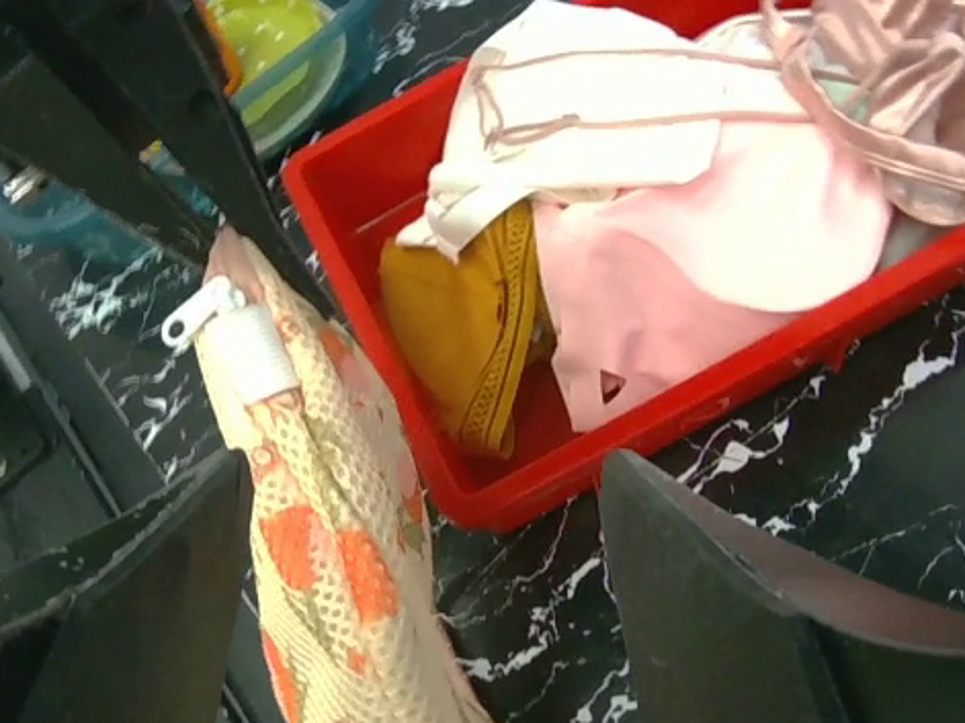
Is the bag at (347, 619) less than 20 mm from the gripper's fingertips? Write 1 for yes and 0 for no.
0
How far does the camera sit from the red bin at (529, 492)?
374 mm.
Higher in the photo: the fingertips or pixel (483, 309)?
Pixel (483, 309).
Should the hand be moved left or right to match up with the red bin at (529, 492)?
Right.
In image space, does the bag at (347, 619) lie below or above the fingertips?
Below.
